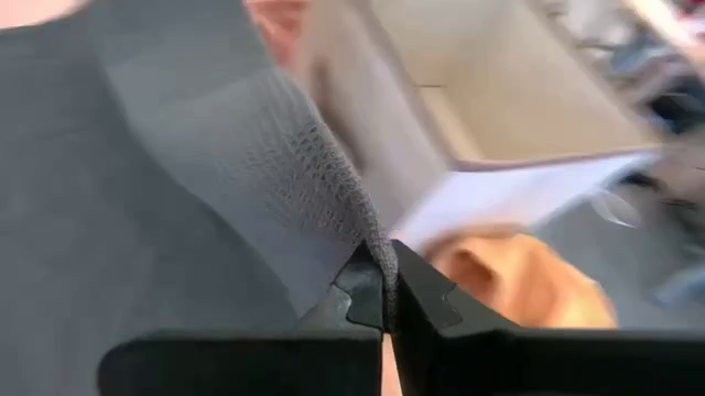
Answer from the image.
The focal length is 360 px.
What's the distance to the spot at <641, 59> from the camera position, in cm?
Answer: 201.5
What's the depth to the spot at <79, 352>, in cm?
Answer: 25.9
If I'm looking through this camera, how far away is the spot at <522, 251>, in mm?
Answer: 405
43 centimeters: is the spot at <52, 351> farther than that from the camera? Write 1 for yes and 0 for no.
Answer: 0
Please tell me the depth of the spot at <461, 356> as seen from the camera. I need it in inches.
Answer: 2.1
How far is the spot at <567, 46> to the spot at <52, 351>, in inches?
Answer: 22.9
